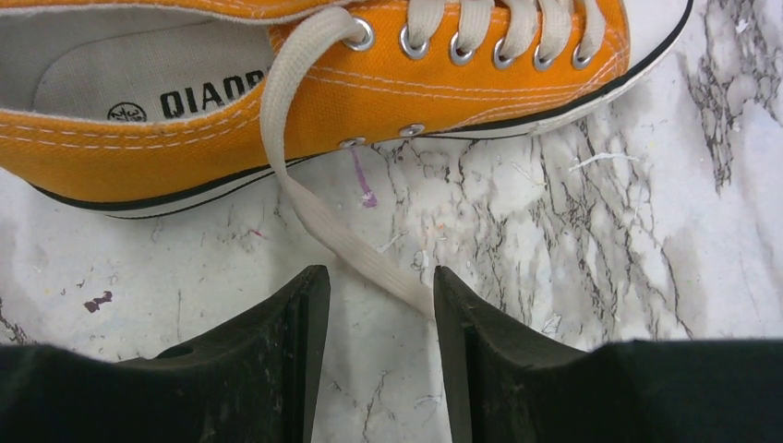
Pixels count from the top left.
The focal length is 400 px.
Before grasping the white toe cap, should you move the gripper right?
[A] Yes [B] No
[A]
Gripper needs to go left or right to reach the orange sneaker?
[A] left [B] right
[A]
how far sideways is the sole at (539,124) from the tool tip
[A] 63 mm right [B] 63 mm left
[A]
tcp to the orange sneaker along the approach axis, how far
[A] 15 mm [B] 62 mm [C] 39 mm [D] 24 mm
[C]
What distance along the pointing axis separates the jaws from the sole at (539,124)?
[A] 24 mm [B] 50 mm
[B]
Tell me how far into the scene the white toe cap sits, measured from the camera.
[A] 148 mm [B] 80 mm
[A]
